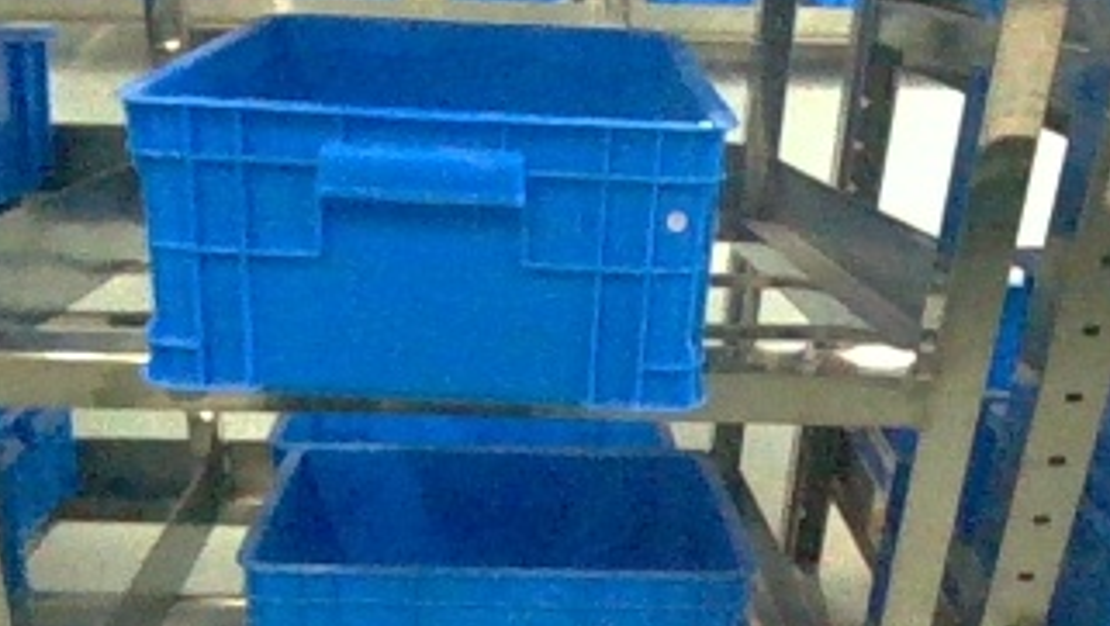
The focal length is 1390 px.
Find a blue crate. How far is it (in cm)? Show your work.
Position in the image: (444, 593)
Endpoints: (249, 593), (744, 603)
Size in the image = sqrt((744 - 249)**2 + (603 - 593)**2) = 495 px
Actual size ~ 40.0 cm
Depth = focal length * actual size / size in the image = 1390 * 40.0 / 495 = 112.3 cm
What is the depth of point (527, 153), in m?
0.71
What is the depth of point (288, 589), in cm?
112.3
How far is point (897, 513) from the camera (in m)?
0.95
